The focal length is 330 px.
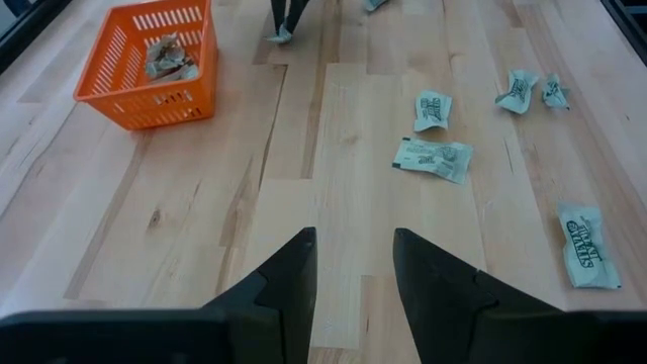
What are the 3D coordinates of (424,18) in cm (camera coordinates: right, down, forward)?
(11.7, -20.1, 39.2)

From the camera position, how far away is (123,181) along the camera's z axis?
0.294m

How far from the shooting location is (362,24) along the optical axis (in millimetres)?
395

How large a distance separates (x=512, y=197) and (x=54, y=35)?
583 millimetres

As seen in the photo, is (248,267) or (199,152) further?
(199,152)

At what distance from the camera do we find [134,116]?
12.01 inches

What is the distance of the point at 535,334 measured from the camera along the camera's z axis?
44 millimetres

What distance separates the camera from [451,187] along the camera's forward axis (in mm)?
263

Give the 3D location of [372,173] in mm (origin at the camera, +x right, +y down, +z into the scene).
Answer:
(39, -10, 277)

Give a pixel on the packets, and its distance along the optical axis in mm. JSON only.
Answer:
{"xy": [433, 160], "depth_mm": 269}

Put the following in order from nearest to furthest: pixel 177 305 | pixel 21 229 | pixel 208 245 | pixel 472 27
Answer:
pixel 177 305
pixel 208 245
pixel 21 229
pixel 472 27

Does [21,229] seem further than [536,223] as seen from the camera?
Yes

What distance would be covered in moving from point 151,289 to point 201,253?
1.67 inches

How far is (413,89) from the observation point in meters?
0.328

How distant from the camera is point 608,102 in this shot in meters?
0.299

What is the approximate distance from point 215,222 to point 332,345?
129 millimetres

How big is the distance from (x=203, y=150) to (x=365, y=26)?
0.793 feet

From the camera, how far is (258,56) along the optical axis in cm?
37.8
